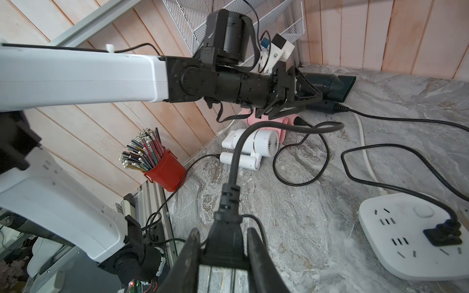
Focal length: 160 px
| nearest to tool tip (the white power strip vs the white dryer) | the white power strip |
